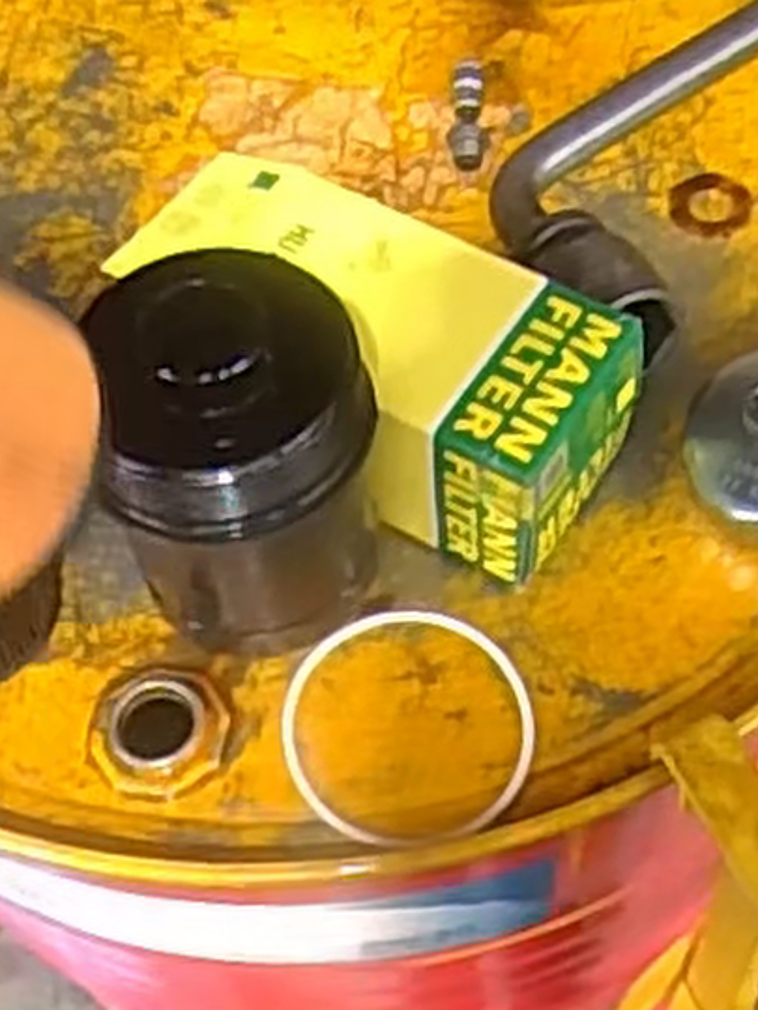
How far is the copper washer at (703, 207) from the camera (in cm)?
63.2
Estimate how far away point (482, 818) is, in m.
0.508
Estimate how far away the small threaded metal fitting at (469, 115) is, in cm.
65.4
